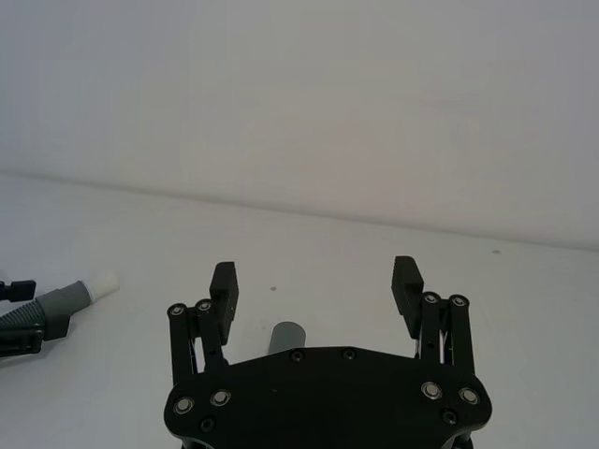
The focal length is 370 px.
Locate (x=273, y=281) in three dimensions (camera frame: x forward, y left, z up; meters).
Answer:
(0.375, 0.028, -0.058)

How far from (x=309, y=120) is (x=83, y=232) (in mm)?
316

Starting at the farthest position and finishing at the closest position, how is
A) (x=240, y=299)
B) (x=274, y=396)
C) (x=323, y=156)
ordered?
(x=323, y=156)
(x=240, y=299)
(x=274, y=396)

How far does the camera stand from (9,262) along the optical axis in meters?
0.401

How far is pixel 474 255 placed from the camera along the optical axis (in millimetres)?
424

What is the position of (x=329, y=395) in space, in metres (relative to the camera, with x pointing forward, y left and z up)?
(0.099, -0.008, -0.046)

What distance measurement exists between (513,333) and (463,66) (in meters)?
0.271

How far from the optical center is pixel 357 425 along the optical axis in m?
0.091

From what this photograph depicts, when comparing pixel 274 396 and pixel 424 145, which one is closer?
pixel 274 396

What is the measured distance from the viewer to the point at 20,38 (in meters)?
0.477

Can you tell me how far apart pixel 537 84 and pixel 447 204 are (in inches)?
6.24

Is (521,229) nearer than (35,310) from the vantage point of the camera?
No

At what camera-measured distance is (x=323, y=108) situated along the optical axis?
437 millimetres

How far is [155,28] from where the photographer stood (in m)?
0.439

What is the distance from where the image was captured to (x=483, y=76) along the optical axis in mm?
385

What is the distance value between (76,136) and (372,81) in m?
0.431

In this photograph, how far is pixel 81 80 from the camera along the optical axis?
1.604 feet

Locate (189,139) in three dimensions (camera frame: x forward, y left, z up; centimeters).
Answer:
(50.6, 15.4, 11.7)

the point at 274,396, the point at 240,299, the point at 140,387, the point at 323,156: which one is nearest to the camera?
the point at 274,396

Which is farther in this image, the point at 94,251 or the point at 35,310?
the point at 94,251

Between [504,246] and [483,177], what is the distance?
89 millimetres

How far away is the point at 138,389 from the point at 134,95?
15.09 inches

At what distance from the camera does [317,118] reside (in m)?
0.445
